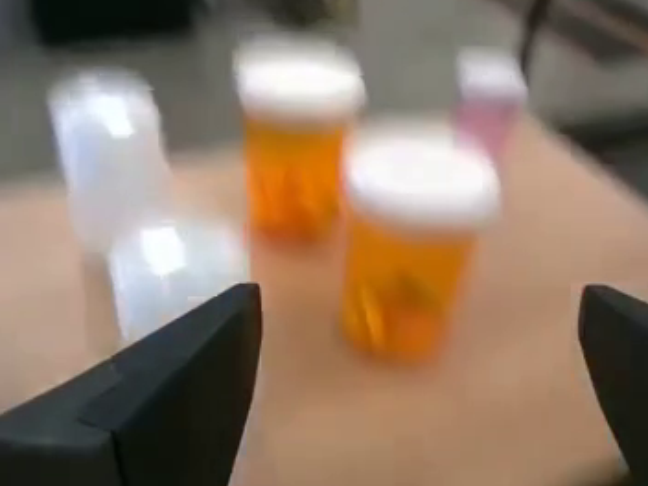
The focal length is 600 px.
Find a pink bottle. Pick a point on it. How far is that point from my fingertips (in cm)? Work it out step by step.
Where the fingertips would meet: at (425, 310), depth ≈ 11.0 cm
Pink bottle: at (494, 89), depth ≈ 24.1 cm
Ahead = object depth - fingertip depth = 24.1 - 11.0 = 13.1 cm
Right of the fingertips ≈ 4.0 cm
Down from the fingertips ≈ -6.6 cm
Straight-line distance = √(ahead² + right² + down²) = √(13.1² + 4.0² + (-6.6)²) = 15.2 cm
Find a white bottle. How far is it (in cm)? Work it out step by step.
Position in the image: (104, 115)
Edges: (61, 169), (162, 150)
Size in pixels = √((162 - 61)² + (169 - 150)²) = 103 px
True size ≈ 3.2 cm
Depth = focal length × true size / size in pixels = 600 × 3.2 / 103 = 18.6 cm
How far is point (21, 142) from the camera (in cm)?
178.1
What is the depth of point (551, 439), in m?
0.189
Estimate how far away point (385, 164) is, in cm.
17.3
